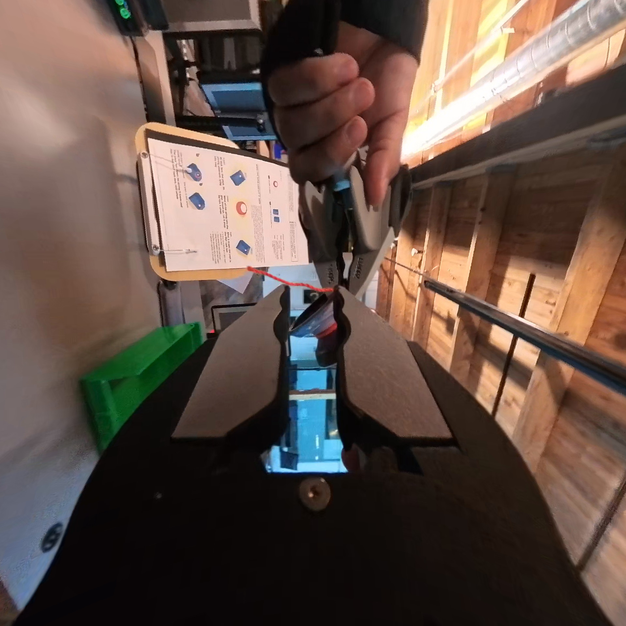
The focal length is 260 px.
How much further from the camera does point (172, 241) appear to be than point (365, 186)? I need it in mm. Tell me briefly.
Roughly 450 millimetres.
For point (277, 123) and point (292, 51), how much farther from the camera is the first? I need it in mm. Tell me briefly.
Estimated 27 millimetres.
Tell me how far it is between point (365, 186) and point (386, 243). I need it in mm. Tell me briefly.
It's about 39 millimetres.
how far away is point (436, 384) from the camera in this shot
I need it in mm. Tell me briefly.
The camera is 78 millimetres from point (436, 384).
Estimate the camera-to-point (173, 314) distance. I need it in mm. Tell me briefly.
755 millimetres or so.
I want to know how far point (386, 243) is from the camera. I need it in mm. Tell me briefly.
Somewhere near 175 millimetres.
